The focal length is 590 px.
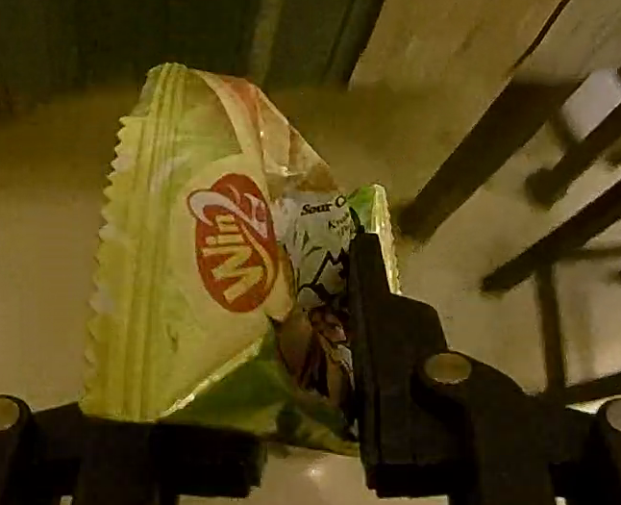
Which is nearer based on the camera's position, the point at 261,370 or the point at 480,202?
the point at 261,370

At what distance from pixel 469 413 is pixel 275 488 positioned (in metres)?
0.767

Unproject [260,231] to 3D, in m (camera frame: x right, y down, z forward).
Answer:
(-0.007, -0.003, 0.085)

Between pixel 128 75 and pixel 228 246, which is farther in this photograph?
pixel 128 75

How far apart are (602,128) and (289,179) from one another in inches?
32.23

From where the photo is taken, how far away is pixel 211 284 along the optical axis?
0.247ft

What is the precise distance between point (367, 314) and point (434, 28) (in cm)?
30.0

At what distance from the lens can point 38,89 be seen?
0.345 m

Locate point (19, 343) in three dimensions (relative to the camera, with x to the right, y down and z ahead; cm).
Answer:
(-40.2, 14.8, 75.6)

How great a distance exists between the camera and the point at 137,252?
75 millimetres

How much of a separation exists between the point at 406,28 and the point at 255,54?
9.6cm

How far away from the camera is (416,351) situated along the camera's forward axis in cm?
9.1

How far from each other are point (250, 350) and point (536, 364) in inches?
36.21

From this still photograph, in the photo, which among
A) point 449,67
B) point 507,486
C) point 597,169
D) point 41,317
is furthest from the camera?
point 597,169

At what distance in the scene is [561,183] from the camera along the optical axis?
3.008 feet

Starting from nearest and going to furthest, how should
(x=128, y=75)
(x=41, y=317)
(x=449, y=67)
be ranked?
(x=128, y=75), (x=449, y=67), (x=41, y=317)

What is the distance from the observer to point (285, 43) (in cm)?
34.2

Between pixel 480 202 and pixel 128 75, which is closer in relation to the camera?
pixel 128 75

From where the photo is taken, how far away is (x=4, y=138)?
835 millimetres

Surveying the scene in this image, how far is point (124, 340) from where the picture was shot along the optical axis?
0.069 metres

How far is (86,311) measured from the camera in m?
0.792

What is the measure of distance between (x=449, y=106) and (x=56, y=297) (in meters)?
0.737

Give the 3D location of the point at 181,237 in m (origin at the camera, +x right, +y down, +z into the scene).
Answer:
(-0.017, -0.002, 0.077)
